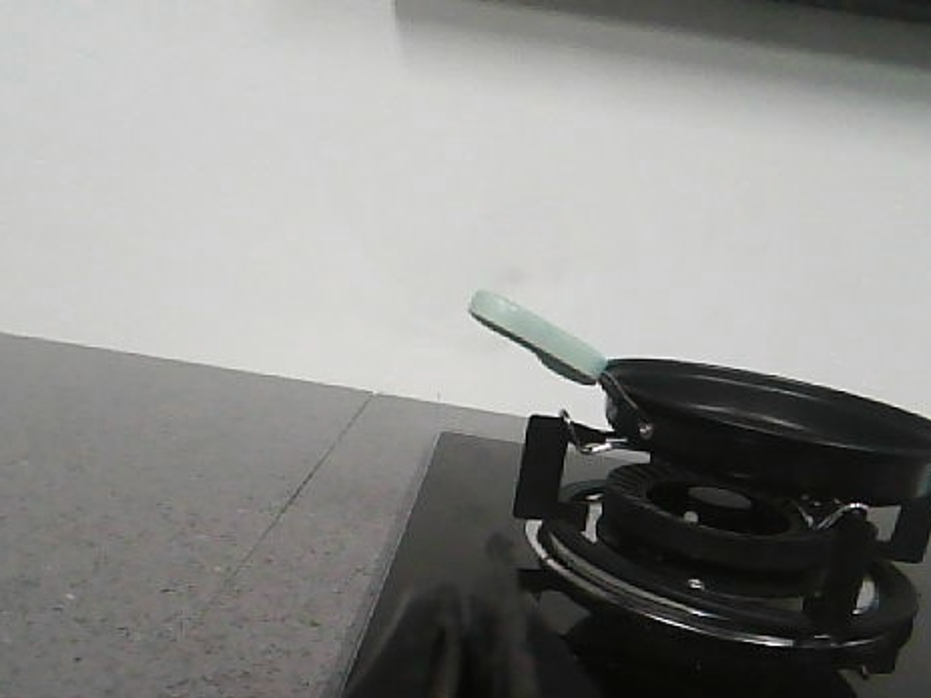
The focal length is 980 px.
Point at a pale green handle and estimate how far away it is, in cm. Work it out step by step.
Location: (560, 350)
Edge pixels: (473, 300), (599, 374)
Apparent span = √((599 - 473)² + (374 - 300)²) = 146 px
Real span ≈ 6.2 cm
Depth = focal length × real span / apparent span = 980 × 6.2 / 146 = 41.6 cm
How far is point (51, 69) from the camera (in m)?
0.69
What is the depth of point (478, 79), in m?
0.68
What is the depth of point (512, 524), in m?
0.50
